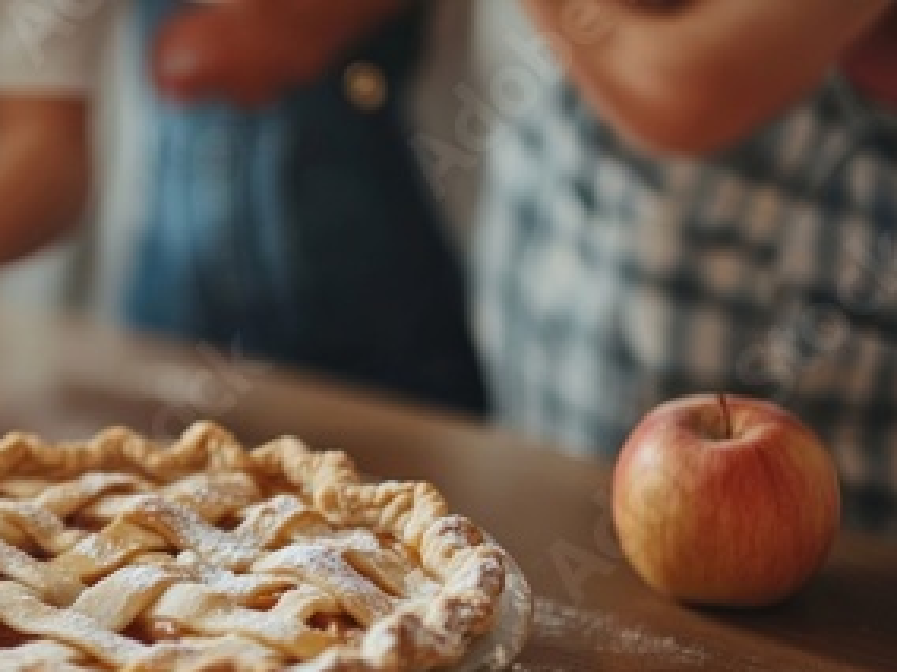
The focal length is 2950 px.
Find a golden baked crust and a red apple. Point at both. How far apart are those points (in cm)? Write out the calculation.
Golden baked crust: at (121, 575), depth: about 89.8 cm
Red apple: at (724, 500), depth: about 97.5 cm
Gap in the image plane: about 20.1 cm
Depth gap = 97.5 - 89.8 = 7.7 cm
Distance = sqrt(gap in the image plane^2 + depth gap^2) = sqrt(20.1^2 + 7.7^2) = 21.5 cm
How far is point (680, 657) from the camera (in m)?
0.959
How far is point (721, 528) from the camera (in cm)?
97.7
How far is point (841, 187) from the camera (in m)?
1.329
